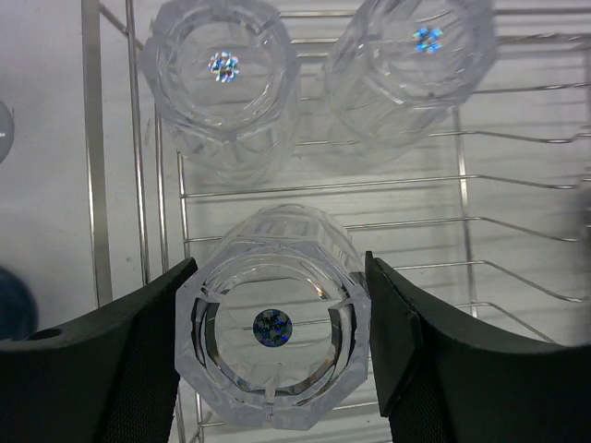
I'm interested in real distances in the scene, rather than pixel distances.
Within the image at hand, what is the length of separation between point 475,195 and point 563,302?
112 mm

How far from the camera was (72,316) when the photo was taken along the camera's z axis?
0.248 meters

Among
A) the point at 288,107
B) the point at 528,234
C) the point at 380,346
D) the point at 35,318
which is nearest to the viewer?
the point at 380,346

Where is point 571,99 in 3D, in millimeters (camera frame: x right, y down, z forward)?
(217, -101, 286)

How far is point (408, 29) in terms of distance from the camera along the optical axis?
157 millimetres

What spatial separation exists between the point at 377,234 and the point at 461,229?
0.218 ft

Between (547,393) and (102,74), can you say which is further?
(102,74)

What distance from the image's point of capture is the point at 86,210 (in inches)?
9.89

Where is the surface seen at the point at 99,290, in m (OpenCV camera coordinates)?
(-0.142, 0.046, 0.251)

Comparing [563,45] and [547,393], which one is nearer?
[547,393]

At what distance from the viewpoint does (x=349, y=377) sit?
11.3 cm

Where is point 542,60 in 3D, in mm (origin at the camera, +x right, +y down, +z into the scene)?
(193, -131, 285)

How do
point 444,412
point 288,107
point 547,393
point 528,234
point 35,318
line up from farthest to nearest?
point 528,234
point 35,318
point 288,107
point 444,412
point 547,393

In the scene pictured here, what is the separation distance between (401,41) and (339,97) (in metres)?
0.043

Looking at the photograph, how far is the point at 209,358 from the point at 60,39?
0.263 metres

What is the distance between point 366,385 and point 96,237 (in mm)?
222

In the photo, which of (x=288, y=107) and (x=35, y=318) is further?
(x=35, y=318)

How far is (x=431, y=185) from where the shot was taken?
0.900ft

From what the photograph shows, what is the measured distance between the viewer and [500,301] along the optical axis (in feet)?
0.910

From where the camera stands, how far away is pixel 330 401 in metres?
0.112

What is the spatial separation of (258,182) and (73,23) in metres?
0.172

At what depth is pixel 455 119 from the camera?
27.7 centimetres

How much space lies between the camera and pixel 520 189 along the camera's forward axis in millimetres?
281
